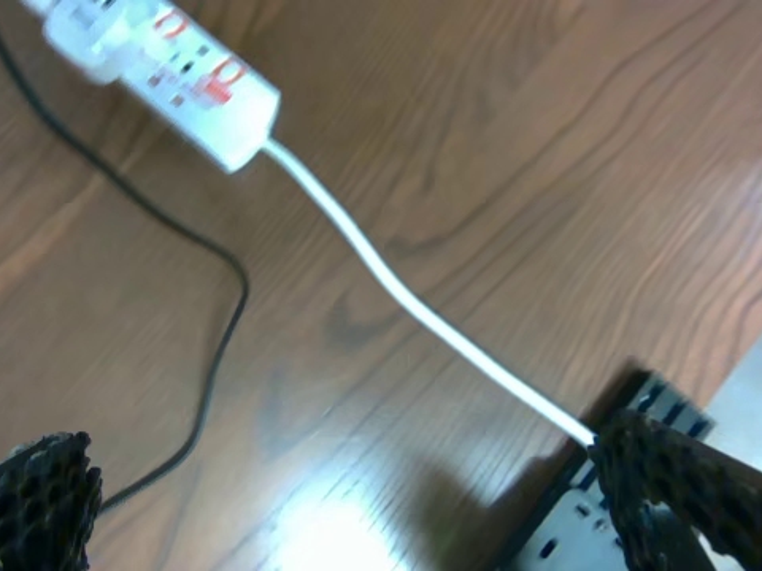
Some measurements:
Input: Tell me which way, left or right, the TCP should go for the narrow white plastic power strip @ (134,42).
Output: Left, no doubt.
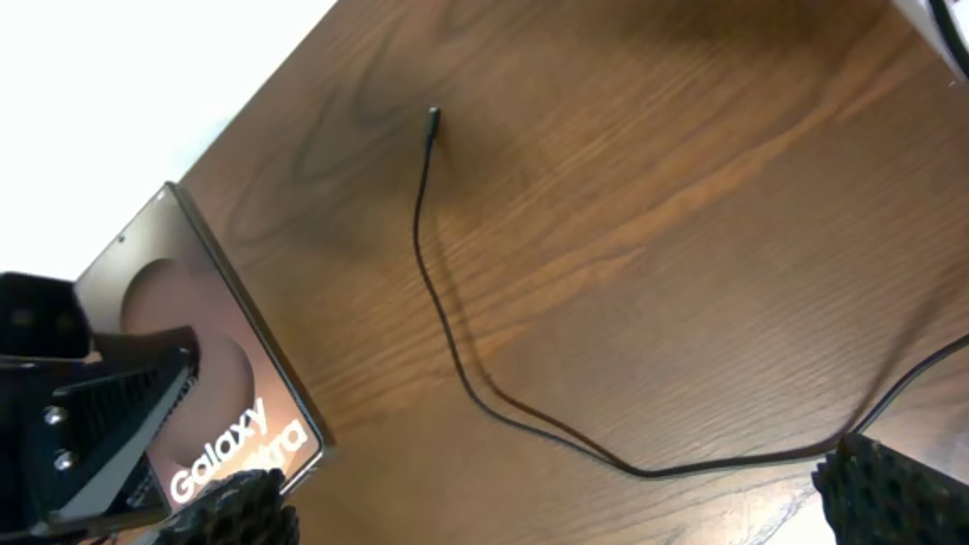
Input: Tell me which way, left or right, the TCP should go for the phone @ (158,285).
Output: Left, no doubt.
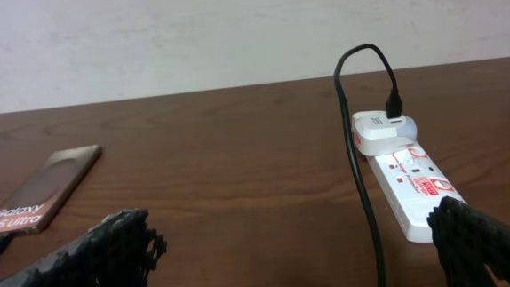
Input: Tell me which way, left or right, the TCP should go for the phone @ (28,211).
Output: Left, no doubt.
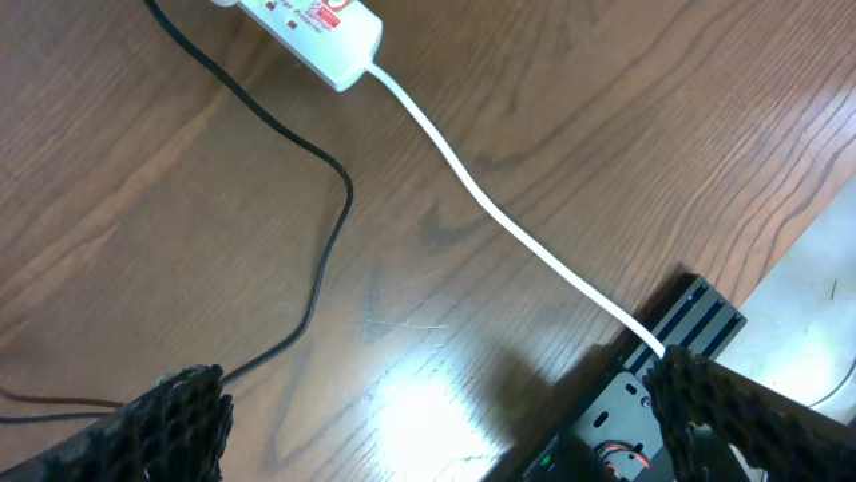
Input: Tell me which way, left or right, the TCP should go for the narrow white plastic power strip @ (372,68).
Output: Left, no doubt.
